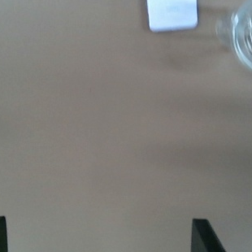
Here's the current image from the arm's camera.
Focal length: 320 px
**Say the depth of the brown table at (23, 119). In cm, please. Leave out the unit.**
53

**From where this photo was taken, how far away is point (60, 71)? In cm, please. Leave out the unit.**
51

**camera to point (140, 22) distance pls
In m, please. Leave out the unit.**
0.49

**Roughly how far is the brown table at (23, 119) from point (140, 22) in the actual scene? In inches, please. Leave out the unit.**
10

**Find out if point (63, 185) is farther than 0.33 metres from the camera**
yes

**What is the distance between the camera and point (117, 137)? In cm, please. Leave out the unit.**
55

